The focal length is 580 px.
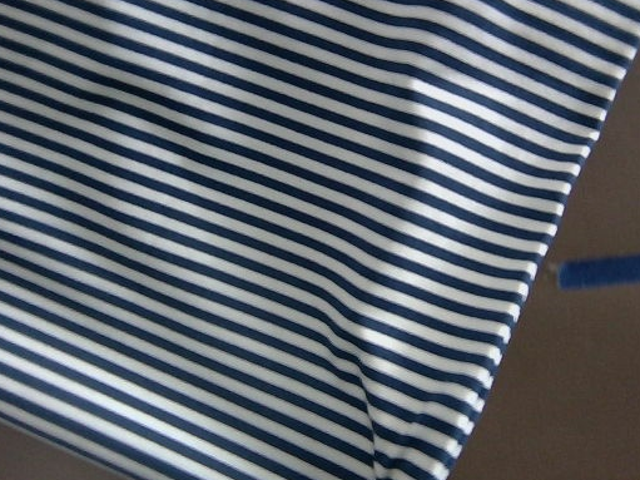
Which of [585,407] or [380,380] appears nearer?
[380,380]

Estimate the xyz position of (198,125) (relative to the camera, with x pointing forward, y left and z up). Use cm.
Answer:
(20.6, 4.3, 4.0)

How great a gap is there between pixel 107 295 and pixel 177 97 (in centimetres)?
7.3

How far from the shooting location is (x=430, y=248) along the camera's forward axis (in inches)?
7.67

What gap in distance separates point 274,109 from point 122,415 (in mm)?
114

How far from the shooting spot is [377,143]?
20.2cm

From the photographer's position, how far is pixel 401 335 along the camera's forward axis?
0.619 feet

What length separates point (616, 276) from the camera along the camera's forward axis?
208 mm

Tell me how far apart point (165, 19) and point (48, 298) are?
106 mm

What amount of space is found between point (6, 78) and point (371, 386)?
6.67 inches

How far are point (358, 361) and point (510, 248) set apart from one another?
0.210 feet

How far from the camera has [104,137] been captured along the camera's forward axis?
207 millimetres

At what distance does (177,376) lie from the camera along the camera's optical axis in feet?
0.63

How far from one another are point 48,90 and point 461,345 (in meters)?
0.17

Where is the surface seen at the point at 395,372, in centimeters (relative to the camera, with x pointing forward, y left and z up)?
(18.6, -2.4, -4.2)

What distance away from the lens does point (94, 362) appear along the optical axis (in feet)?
0.64

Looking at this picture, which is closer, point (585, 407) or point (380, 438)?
point (380, 438)

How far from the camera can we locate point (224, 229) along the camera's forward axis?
20.1 cm

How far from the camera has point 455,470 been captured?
0.22 m

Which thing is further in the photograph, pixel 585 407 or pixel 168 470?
pixel 585 407

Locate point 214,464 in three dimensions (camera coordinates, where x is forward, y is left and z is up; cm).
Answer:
(18.7, 3.3, -7.0)
